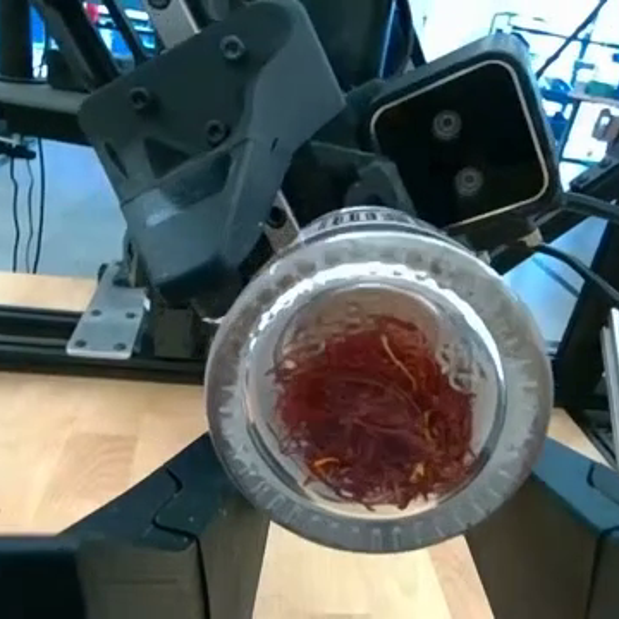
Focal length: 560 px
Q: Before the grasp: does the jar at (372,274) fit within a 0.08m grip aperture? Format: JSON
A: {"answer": true}
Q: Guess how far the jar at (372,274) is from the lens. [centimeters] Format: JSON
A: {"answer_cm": 7}
